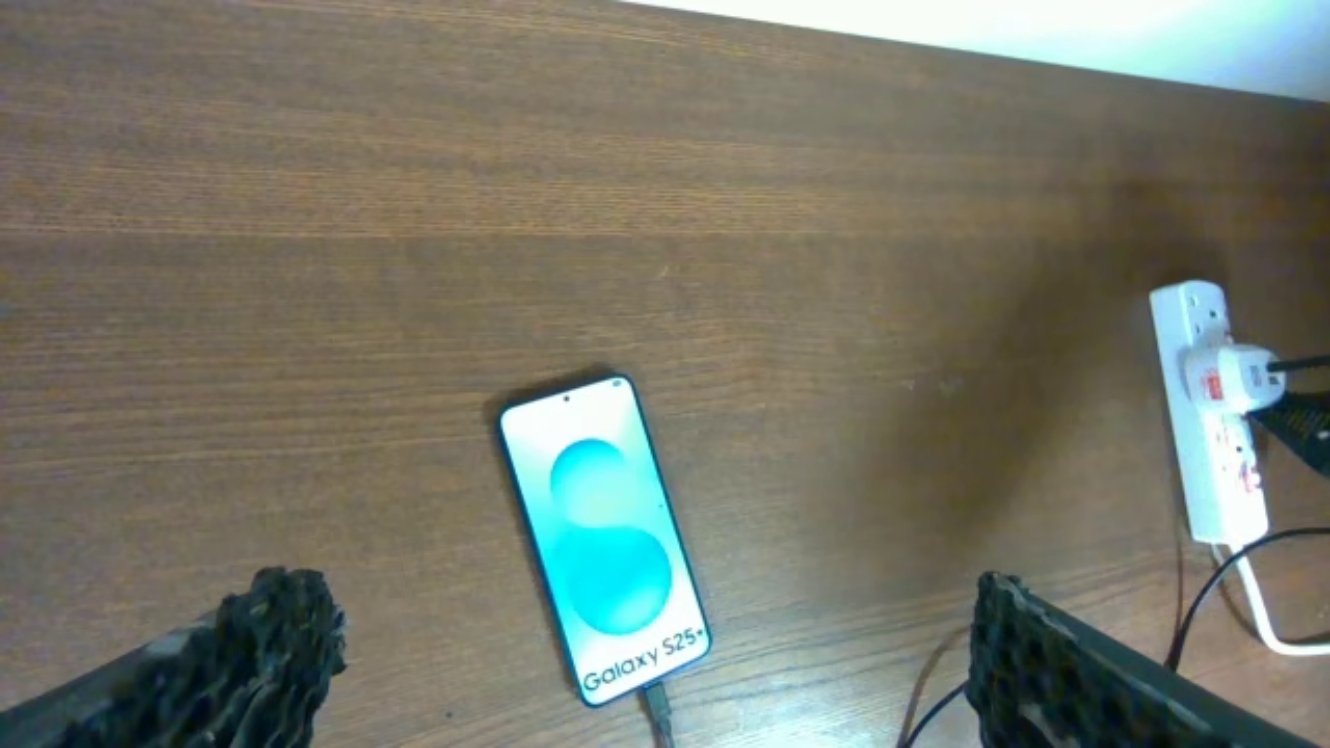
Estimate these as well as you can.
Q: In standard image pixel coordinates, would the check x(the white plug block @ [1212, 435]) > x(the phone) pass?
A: Yes
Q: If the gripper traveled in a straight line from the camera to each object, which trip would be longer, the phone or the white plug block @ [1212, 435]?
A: The white plug block
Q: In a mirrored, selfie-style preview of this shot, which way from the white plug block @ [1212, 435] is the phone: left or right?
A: Right
